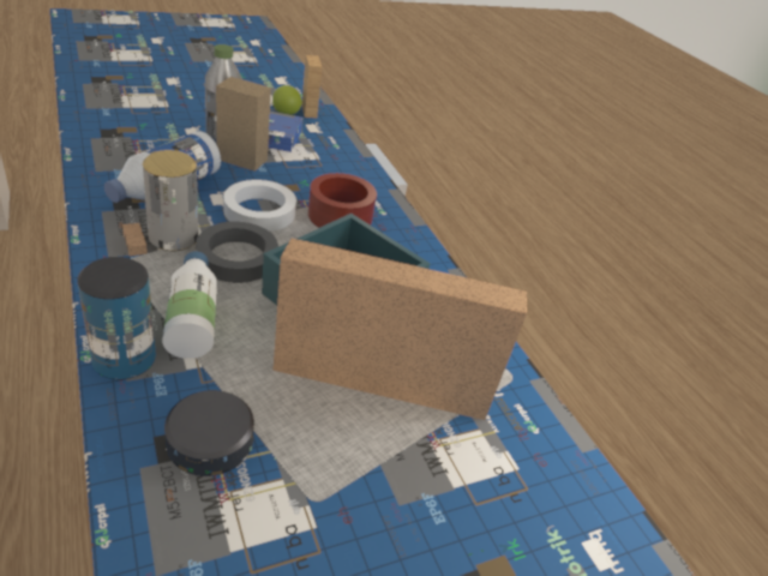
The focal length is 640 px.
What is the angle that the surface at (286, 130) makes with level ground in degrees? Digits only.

0

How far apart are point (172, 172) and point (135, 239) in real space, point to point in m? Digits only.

0.118

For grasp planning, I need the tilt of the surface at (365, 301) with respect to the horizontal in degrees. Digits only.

90

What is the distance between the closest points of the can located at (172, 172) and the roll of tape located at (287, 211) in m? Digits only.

0.057

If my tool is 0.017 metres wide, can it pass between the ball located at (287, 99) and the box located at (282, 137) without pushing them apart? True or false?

True.

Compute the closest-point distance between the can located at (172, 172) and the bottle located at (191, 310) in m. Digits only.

0.054

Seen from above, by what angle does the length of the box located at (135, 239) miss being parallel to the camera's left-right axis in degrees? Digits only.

64

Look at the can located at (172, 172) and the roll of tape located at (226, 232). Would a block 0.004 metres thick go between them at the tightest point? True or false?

True.

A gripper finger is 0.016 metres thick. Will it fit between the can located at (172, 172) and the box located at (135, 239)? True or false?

False.

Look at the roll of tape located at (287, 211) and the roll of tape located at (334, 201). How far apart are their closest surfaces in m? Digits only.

0.020

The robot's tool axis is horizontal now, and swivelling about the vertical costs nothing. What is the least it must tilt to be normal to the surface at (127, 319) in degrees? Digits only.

0

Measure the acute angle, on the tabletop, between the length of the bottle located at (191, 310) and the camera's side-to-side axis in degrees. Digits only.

81

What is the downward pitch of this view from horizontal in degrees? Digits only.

38

